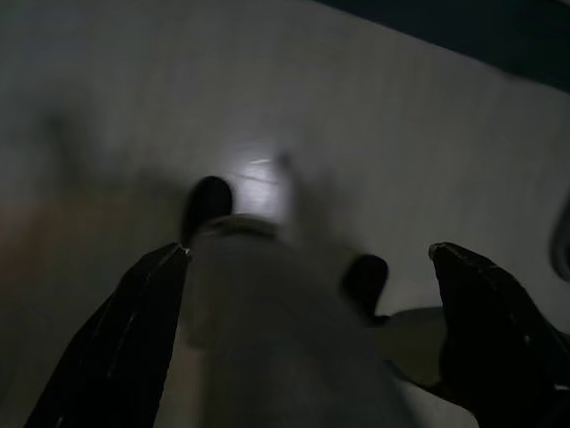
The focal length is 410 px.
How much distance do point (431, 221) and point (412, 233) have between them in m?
0.039

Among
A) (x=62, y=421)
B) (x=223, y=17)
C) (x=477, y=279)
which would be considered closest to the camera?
(x=62, y=421)

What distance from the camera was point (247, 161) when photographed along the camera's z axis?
591mm

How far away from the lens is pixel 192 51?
0.553m

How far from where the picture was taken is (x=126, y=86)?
54.1 centimetres

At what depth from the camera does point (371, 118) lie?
0.624 metres

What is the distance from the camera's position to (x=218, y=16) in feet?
1.817

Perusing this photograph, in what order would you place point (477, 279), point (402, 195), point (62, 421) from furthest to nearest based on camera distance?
point (402, 195) → point (477, 279) → point (62, 421)

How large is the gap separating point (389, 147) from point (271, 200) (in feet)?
0.659

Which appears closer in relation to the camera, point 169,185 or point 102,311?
point 102,311

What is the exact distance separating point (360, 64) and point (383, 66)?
37mm

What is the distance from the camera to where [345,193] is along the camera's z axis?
2.083ft

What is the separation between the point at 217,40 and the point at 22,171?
31.3cm

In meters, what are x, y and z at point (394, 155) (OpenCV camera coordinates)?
(0.171, -0.091, 0.640)

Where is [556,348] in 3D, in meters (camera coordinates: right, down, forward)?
(0.048, 0.024, 0.072)

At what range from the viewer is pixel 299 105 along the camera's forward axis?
597mm

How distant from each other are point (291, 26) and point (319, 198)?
251mm

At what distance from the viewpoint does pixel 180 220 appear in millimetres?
586

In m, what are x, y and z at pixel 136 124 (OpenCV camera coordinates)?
(-0.201, -0.121, 0.552)

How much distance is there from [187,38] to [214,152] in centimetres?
15.6

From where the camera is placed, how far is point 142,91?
54.6 centimetres

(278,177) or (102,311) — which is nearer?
(102,311)

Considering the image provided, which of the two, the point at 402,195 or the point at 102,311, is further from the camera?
the point at 402,195
